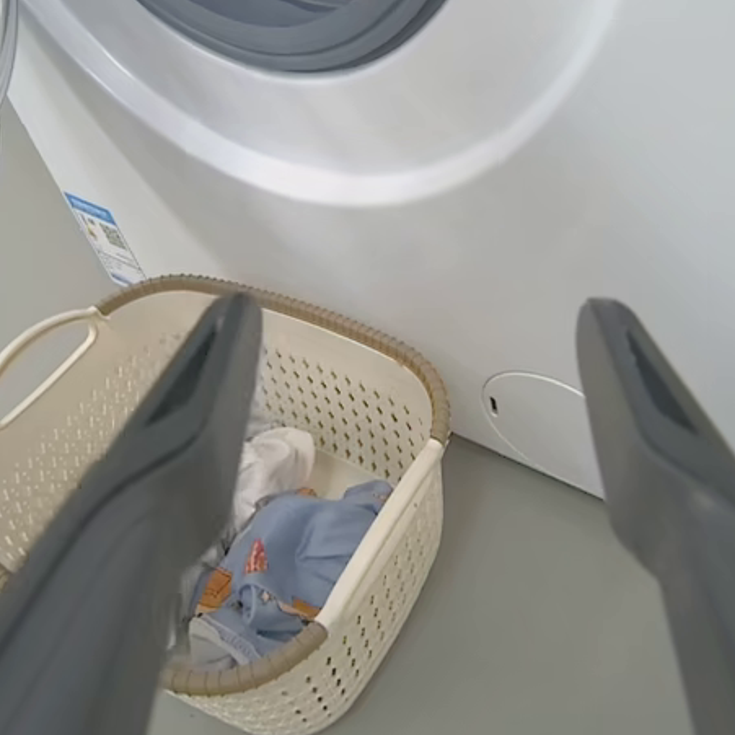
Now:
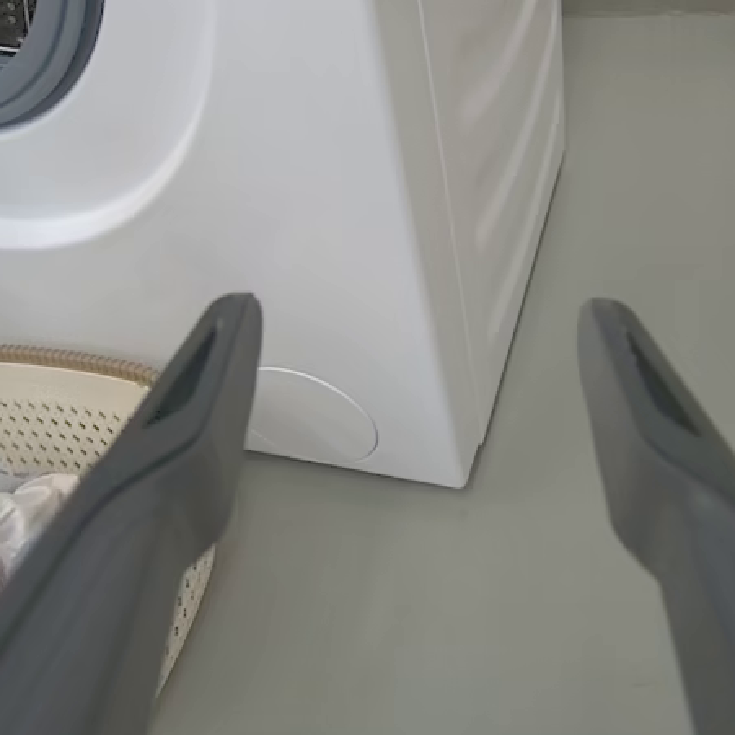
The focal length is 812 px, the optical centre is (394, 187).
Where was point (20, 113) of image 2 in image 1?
[346, 59]
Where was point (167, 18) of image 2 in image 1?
out of view
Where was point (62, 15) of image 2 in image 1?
out of view
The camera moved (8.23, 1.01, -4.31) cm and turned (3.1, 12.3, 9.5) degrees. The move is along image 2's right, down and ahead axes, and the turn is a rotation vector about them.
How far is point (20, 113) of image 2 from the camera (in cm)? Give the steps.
Same point in image 1: (346, 59)
Lens distortion: small
Corrected for the turn = (346, 59) rotated by (-3.1, -12.3, -9.5) degrees = (150, 124)
Disparity in x = 150 - 20 = 130 px
Pixels from centre = 150 - 394 = -244 px
Depth = (focal length * move right - pixels from centre * move ahead) / disparity = (812 * 8.23 - (-244) * (-4.31)) / 130 = (6682.76 - 1051.64) / 130 = 5631.12 / 130 = 43.3 cm
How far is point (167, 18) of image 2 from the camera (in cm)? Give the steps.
Same point in image 1: out of view, so can't triangulate
Depth by eye: about 36.7 cm
